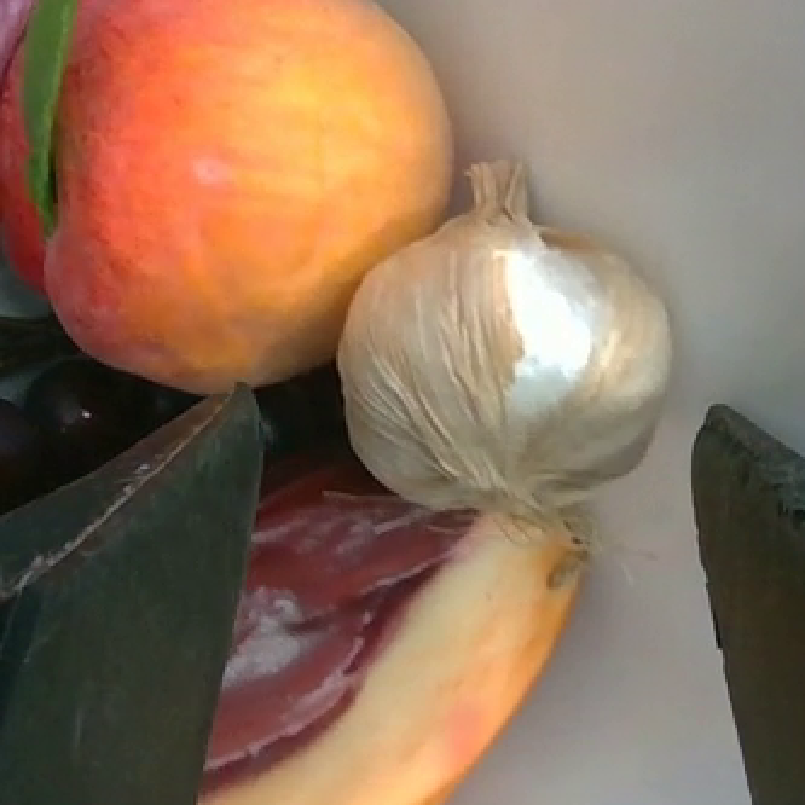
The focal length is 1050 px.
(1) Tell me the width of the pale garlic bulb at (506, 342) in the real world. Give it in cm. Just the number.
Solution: 4.3
